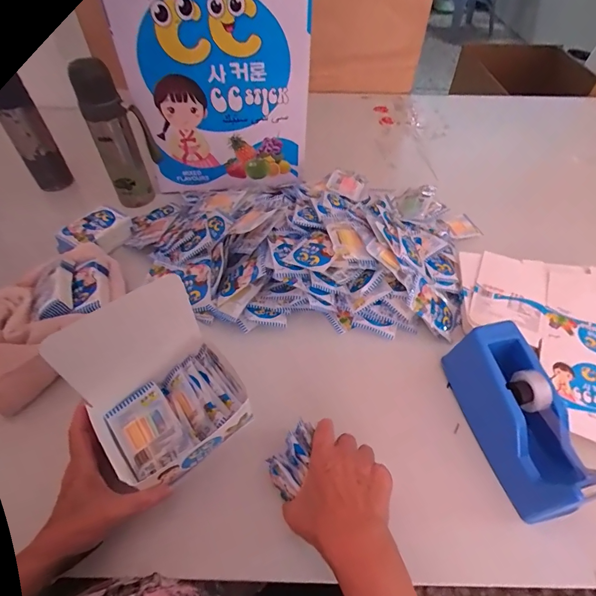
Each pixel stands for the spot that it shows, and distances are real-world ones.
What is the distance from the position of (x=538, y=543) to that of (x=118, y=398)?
49.0 cm

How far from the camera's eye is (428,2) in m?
0.929

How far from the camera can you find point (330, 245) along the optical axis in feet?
1.768

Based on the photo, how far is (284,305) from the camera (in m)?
0.554

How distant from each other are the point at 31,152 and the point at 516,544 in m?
0.945

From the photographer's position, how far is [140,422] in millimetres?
419

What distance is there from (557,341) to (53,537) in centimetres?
63.7

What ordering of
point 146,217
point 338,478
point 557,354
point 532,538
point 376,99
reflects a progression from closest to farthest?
1. point 338,478
2. point 532,538
3. point 557,354
4. point 146,217
5. point 376,99

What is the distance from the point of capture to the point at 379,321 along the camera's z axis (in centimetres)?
55.3

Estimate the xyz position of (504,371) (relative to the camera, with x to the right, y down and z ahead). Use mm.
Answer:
(241, 86, 433)

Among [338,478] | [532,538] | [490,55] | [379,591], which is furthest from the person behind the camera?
[490,55]

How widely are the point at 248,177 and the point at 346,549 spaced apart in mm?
627

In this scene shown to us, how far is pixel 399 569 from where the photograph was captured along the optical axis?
28.2 centimetres

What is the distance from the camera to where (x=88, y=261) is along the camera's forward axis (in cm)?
56.0

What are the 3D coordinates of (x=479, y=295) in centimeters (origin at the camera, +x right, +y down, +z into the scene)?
(27.8, -0.3, 56.5)

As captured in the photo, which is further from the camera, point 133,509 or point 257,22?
point 257,22

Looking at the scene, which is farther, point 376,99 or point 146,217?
point 376,99

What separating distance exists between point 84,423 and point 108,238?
33.6 cm

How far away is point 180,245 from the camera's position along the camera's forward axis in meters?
0.599

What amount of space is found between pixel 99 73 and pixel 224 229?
263mm

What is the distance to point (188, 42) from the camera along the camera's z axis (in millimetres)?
520

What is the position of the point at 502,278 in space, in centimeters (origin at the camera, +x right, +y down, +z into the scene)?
(32.5, -3.1, 58.8)

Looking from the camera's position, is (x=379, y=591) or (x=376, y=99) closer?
(x=379, y=591)
